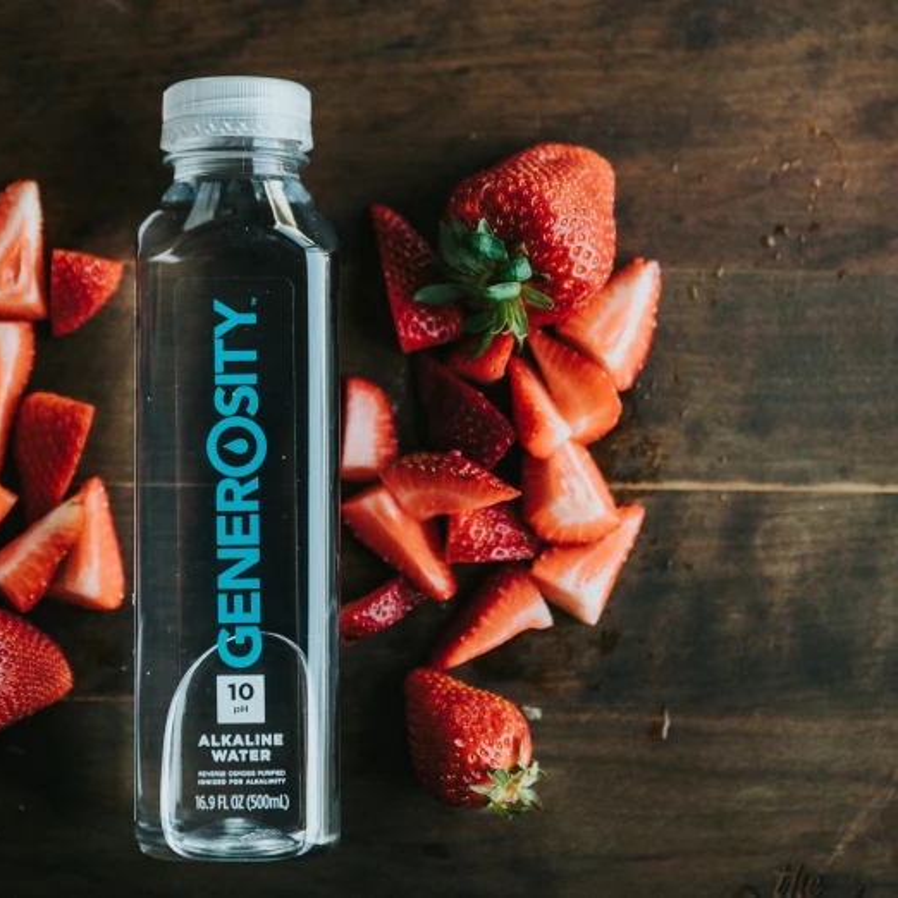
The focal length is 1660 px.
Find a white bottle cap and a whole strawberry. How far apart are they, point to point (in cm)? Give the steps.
White bottle cap: at (236, 110), depth ≈ 42.7 cm
Whole strawberry: at (527, 239), depth ≈ 44.9 cm
Difference across the image ≈ 8.4 cm
Depth difference = 44.9 - 42.7 = 2.2 cm
Distance = √(difference across the image² + depth difference²) = √(8.4² + 2.2²) = 8.7 cm
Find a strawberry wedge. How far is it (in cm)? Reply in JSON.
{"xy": [399, 541], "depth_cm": 46.8}
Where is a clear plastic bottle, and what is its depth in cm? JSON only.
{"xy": [238, 484], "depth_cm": 44.6}
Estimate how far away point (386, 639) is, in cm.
47.5
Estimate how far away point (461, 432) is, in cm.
46.8
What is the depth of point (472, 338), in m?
0.469
